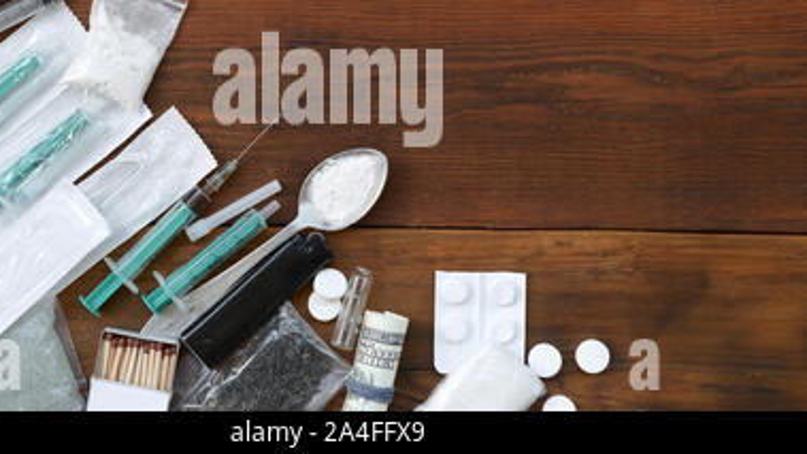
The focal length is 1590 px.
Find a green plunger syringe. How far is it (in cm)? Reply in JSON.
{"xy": [162, 235], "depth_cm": 71.1}
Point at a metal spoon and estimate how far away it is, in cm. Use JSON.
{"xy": [269, 246], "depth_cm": 71.6}
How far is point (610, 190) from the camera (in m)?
0.722
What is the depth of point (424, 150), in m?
0.722
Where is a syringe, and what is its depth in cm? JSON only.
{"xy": [30, 3], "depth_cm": 71.1}
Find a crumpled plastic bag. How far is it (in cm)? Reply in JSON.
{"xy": [265, 371], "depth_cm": 71.2}
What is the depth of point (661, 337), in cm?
72.2
